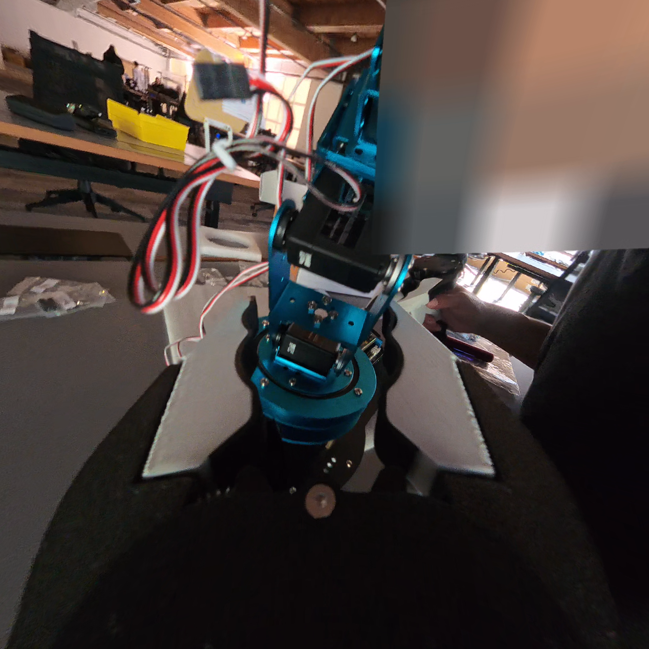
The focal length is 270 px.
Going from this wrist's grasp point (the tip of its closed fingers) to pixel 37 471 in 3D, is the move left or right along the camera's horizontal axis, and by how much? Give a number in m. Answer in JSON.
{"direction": "left", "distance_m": 0.183}

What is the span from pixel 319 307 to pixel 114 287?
0.332 m

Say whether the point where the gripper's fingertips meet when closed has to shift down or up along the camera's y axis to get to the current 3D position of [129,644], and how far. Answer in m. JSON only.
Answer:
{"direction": "down", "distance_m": 0.058}

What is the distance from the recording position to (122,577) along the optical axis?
0.138 ft

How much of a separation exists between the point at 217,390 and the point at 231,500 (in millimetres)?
34

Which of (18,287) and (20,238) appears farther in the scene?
(20,238)

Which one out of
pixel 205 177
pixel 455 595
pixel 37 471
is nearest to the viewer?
pixel 455 595

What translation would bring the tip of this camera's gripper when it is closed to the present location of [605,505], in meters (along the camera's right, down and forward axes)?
(0.242, 0.170, 0.082)

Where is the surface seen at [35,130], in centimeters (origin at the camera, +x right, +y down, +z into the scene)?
(-81.8, -54.8, 77.0)

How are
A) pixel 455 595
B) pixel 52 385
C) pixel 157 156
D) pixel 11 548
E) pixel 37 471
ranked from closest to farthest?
pixel 455 595, pixel 11 548, pixel 37 471, pixel 52 385, pixel 157 156

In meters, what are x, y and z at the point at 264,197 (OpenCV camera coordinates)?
(-0.200, -0.420, 0.903)

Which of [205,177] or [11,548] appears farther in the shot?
[11,548]

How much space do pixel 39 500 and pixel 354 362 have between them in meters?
0.222

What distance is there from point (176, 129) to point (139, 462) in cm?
161.3

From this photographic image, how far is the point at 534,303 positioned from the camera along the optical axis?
6.333ft

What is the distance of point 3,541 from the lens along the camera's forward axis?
0.144m

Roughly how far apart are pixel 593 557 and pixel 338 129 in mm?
161

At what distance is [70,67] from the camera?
68.65 inches

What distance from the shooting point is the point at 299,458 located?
0.224m

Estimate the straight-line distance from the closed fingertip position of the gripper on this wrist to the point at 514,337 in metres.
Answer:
0.399

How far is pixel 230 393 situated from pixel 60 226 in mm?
560

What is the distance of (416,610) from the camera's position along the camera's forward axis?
3.9 cm

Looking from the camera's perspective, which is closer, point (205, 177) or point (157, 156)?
point (205, 177)

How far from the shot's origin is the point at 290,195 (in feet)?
1.526

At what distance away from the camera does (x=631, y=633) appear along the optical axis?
20.9 cm

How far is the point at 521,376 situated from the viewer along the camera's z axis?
1.655ft

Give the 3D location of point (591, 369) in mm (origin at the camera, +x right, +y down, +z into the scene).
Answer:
(246, 42, 251)
